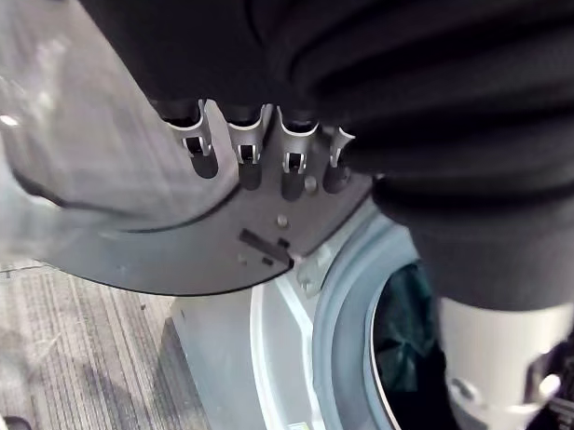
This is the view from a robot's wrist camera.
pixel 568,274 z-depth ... 4.8 cm
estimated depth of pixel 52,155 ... 16.1 cm
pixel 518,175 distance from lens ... 4.6 cm
